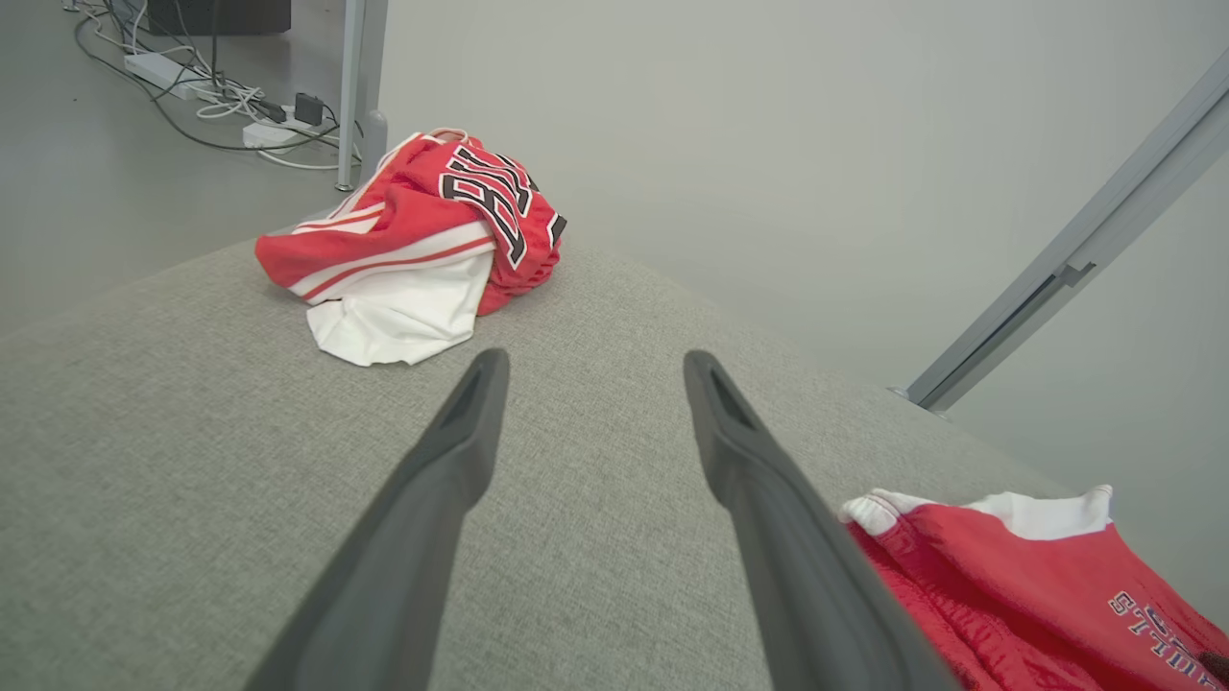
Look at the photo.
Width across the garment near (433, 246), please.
15.7 centimetres
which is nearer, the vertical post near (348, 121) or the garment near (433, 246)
The garment
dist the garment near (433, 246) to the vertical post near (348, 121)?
94.3 centimetres
